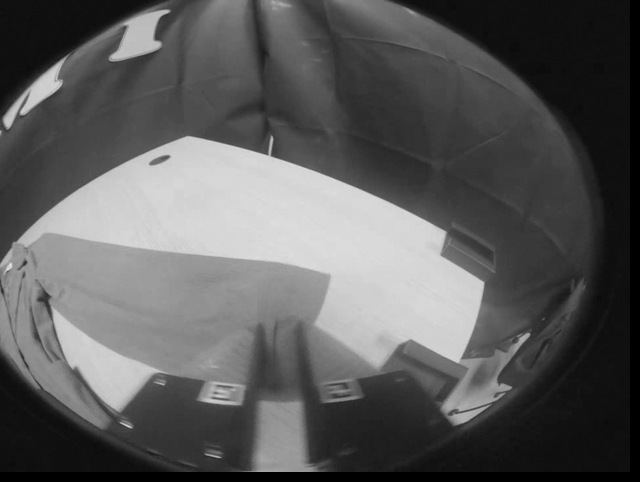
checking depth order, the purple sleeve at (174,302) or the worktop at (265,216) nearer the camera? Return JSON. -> {"result": "purple sleeve"}
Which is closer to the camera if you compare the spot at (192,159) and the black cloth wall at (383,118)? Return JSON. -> {"result": "spot at (192,159)"}
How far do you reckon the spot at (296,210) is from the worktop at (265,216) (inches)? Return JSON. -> {"result_in": 1.4}
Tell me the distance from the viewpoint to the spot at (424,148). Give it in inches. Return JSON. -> {"result_in": 15.5}
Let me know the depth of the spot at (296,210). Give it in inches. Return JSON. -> {"result_in": 8.8}
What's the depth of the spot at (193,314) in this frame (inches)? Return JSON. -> {"result_in": 4.9}
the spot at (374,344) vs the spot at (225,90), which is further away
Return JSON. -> {"result": "spot at (225,90)"}
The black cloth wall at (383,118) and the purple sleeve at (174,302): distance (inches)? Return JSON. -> {"result_in": 20.9}
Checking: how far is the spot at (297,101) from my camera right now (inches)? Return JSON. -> {"result_in": 17.9}
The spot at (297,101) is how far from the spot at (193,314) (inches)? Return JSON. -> {"result_in": 22.8}
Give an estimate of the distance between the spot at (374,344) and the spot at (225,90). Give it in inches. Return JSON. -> {"result_in": 27.2}
